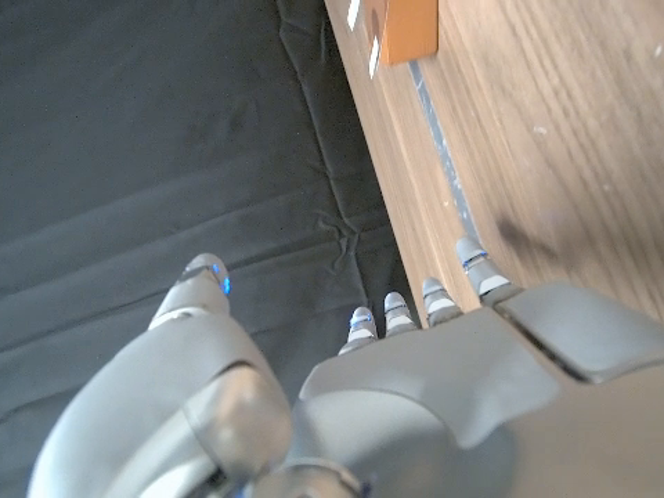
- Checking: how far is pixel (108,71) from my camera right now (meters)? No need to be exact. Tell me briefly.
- The camera is separated from pixel (108,71) by 0.61 meters.
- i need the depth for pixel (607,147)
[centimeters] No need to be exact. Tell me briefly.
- The z-distance from the camera to pixel (607,147) is 12 centimeters.
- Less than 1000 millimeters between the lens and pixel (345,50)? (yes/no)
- yes
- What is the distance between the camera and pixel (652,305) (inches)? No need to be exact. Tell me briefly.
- Measured from the camera, pixel (652,305) is 4 inches away.
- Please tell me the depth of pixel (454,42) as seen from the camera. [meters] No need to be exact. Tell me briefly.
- Seen from the camera, pixel (454,42) lies at a depth of 0.20 meters.
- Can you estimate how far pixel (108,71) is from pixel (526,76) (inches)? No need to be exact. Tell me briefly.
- Pixel (526,76) and pixel (108,71) sit about 28 inches from each other.
